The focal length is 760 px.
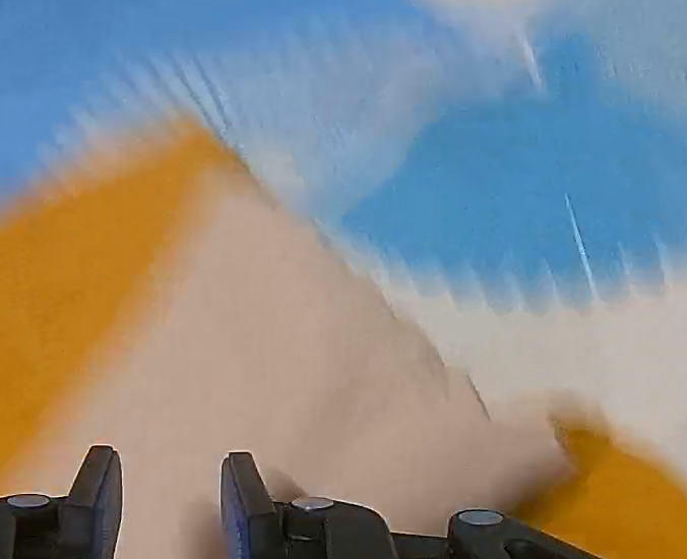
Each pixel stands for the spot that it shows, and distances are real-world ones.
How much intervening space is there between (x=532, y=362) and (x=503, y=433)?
0.057 meters

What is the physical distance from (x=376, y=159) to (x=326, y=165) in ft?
0.075

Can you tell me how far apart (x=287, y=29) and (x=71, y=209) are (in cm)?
16.5

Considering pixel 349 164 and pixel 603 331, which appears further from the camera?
pixel 349 164

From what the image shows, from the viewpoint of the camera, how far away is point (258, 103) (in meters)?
0.382

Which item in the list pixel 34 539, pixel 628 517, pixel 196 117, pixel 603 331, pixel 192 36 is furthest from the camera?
pixel 192 36

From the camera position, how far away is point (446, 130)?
32.7cm

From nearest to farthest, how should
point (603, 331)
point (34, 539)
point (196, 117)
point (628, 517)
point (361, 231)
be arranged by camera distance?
1. point (34, 539)
2. point (628, 517)
3. point (603, 331)
4. point (361, 231)
5. point (196, 117)

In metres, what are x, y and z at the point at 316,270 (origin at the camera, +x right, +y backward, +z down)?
(-0.009, -0.243, -0.003)

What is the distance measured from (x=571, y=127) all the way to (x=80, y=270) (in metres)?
0.223

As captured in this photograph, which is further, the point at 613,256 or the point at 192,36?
the point at 192,36

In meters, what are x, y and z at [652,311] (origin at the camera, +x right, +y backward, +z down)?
(0.106, -0.243, 0.010)

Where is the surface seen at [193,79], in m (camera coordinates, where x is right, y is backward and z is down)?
(-0.083, -0.417, -0.115)

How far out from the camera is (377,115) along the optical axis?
1.140 feet

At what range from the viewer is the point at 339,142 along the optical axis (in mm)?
344

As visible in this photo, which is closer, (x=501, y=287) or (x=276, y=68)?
(x=501, y=287)

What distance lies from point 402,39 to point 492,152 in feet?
0.340

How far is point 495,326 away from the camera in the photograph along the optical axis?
25.9cm

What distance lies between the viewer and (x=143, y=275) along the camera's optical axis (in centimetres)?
30.4

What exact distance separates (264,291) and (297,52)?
202mm

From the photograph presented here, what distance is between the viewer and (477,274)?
275 millimetres

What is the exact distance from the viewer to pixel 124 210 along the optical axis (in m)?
0.338

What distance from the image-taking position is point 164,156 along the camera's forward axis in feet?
1.166
